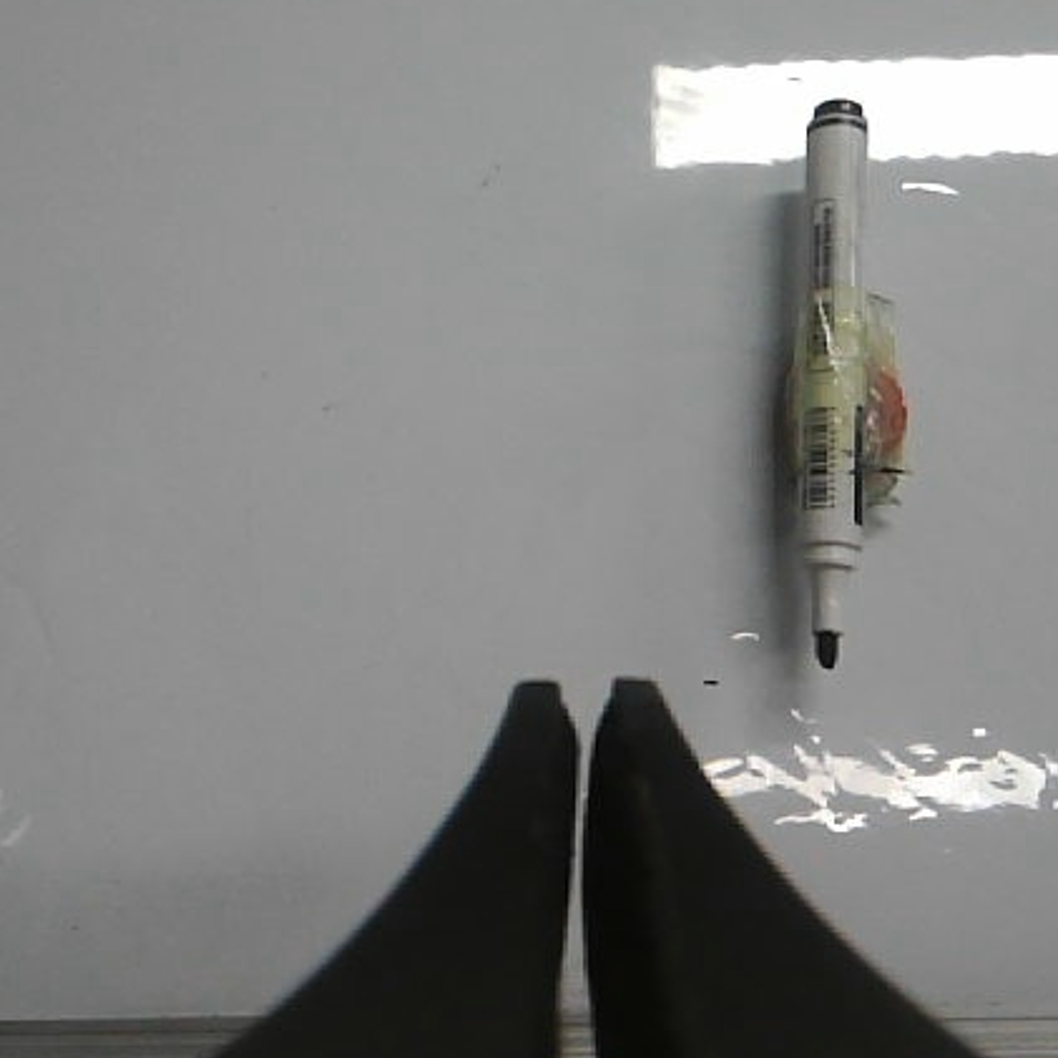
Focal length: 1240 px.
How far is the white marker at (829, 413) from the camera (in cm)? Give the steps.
Real size: about 13.5 cm
Edges: (829, 101), (829, 667)
Size in pixels = 667 - 101 = 566 px
Distance = focal length * real size / size in pixels = 1240 * 13.5 / 566 = 29.6 cm
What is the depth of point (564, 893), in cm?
8.3
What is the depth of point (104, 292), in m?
0.306
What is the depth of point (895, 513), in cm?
29.6
